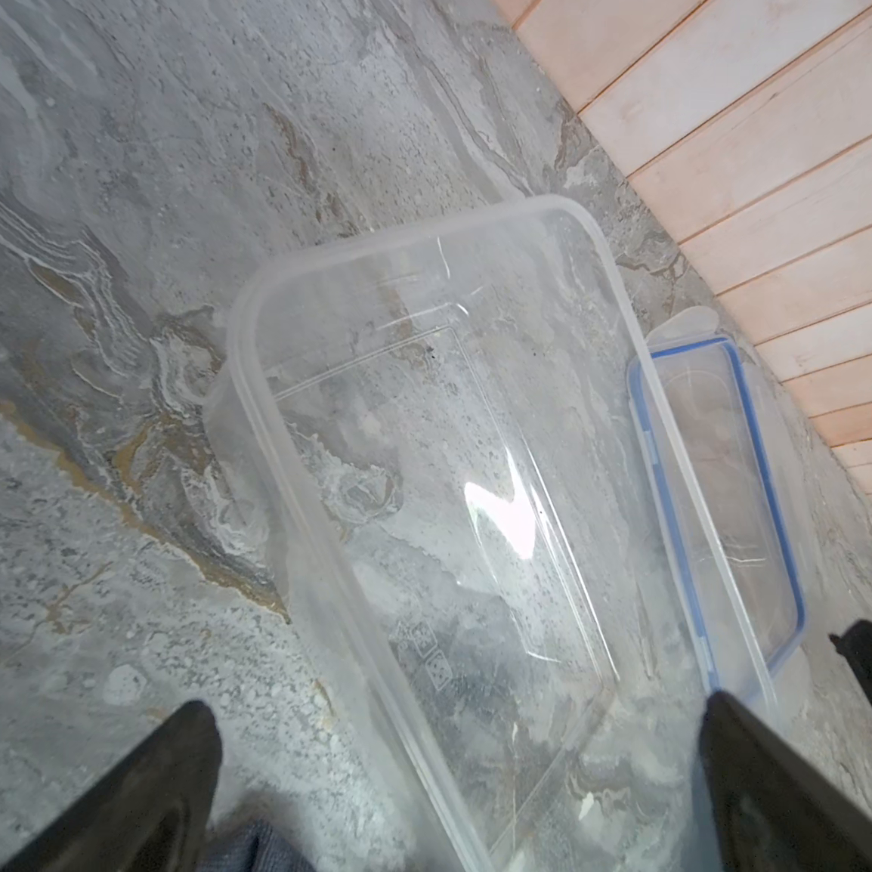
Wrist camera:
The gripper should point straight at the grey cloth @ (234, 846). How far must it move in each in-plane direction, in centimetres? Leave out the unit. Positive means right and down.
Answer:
(-7.0, 9.0)
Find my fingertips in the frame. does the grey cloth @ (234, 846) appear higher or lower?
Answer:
lower
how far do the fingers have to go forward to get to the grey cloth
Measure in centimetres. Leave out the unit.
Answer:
2.3
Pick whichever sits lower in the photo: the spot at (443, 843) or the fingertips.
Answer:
the spot at (443, 843)
